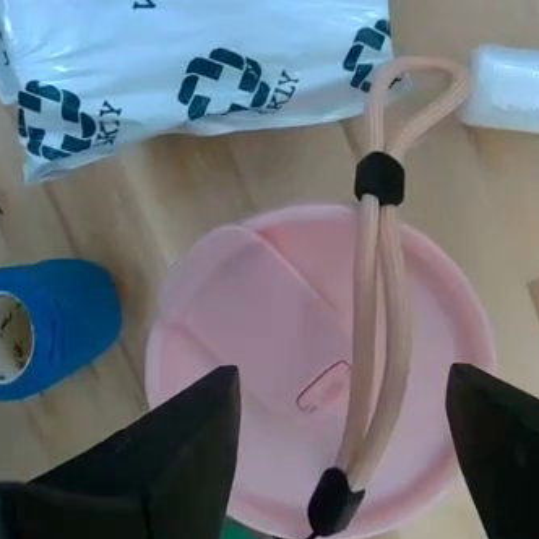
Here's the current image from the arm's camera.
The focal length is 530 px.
(1) Measuring the gap starting at the blue tape roll and ending at the gripper, which direction would the ruler point, from the camera's view, left or right?
Solution: right
(2) Which of the image's two halves, right or left, should you print if you want the blue tape roll out of the print?
Solution: right
